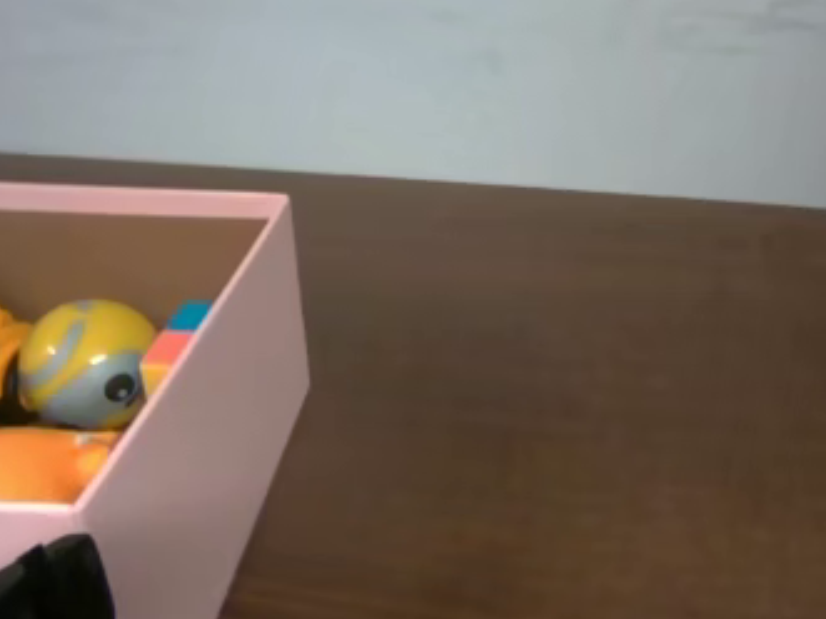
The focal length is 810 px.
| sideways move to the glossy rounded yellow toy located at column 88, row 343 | left by 0.17 meters |
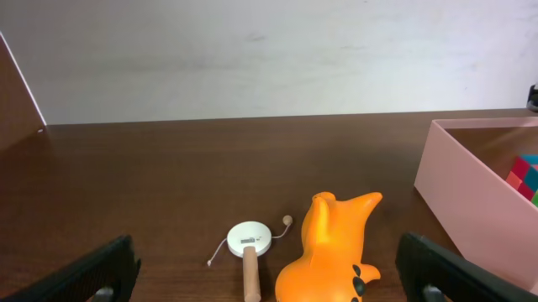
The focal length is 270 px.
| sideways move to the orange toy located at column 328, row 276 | right by 0.05 meters |
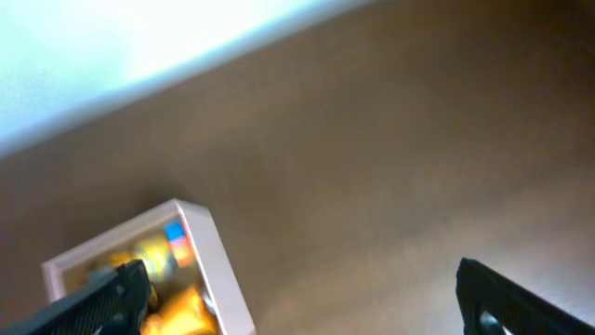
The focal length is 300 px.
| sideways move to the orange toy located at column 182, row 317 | left by 0.14 meters |
